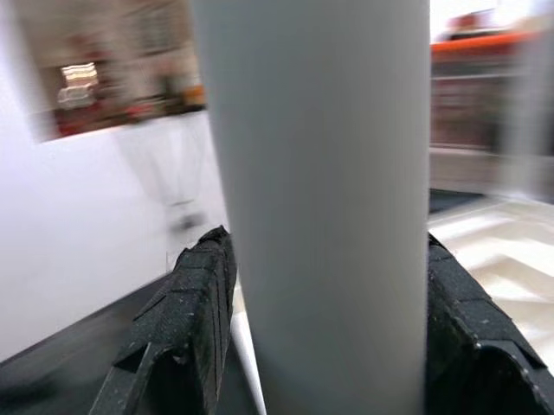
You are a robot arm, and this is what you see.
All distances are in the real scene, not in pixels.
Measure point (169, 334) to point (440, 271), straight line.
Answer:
My estimate is 5.4 cm.
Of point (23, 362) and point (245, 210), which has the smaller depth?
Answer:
Point (245, 210) is the nearer one.
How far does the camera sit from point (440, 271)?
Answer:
Roughly 7.2 cm.
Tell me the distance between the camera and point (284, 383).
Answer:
That's 6.5 cm.
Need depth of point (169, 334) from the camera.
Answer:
About 6.1 cm from the camera.
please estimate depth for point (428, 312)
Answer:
Roughly 6.9 cm from the viewpoint.
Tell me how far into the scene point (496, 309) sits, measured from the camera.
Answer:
I'd estimate 6.5 cm.
